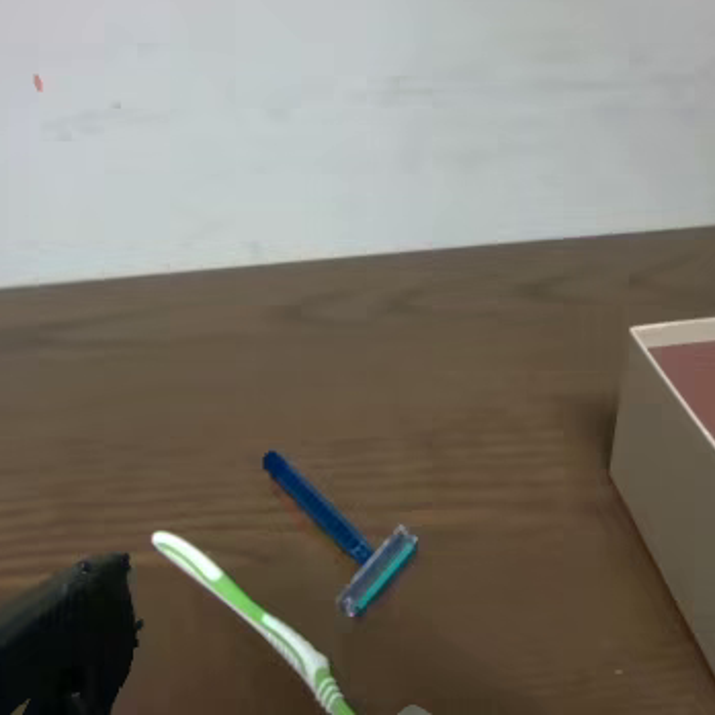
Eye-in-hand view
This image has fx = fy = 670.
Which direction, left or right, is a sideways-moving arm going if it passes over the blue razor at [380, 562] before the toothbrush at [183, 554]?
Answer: left
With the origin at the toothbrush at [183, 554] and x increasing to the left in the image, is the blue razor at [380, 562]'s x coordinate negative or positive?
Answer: negative
